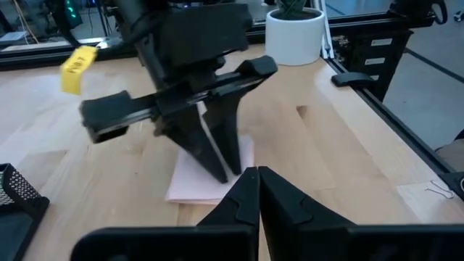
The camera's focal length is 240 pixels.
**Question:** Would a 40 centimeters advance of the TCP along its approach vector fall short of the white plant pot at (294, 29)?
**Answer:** no

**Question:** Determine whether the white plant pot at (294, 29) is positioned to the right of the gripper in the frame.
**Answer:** yes

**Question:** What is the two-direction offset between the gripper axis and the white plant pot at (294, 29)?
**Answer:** 8.3 centimeters to the right and 8.3 centimeters up

